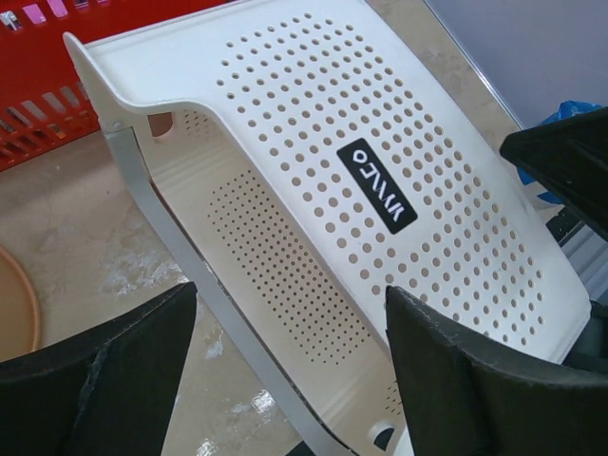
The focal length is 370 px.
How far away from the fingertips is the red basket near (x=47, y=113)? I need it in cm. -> about 34.8 centimetres
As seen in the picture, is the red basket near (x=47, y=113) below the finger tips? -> no
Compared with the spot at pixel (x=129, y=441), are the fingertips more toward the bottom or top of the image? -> top
